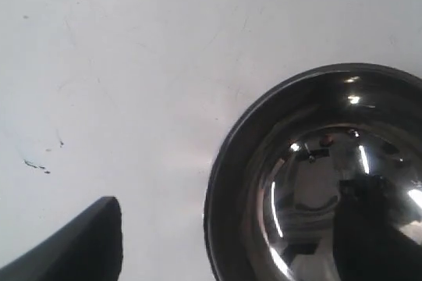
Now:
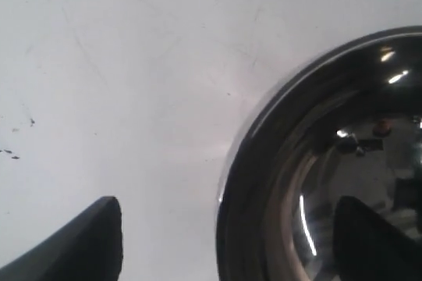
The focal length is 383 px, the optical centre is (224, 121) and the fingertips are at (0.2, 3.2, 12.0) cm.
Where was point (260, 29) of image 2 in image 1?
[240, 68]
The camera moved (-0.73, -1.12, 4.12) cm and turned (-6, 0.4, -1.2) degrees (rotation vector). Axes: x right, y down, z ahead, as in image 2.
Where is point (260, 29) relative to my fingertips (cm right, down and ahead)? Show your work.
In image 1: (240, 68)
Lens distortion: small
With the camera's turn undone = (240, 68) rotated by (6, -0.4, 1.2) degrees = (239, 27)
Disparity in x = 239 - 260 = -21 px
Pixels from centre = 239 - 224 = 15 px
Depth = (focal length * move right - pixels from centre * move ahead) / disparity = (383 * (-0.73) - 15 * 4.12) / (-21) = (-279.59 - 61.8) / (-21) = -341.39 / (-21) = 16.3 cm
Right of the camera = (x - centre x) * depth / focal length = (260 - 224) * 16.3 / 383 = 1.5 cm
Down from the camera = (y - centre y) * depth / focal length = (29 - 121) * 16.3 / 383 = -3.9 cm
From the fingertips = (right, down, depth) - fingertips = (1.5, -3.9, 16.3) - (0.2, 3.2, 12.0) = (1.3, -7.1, 4.3) cm
Between the fingers? no
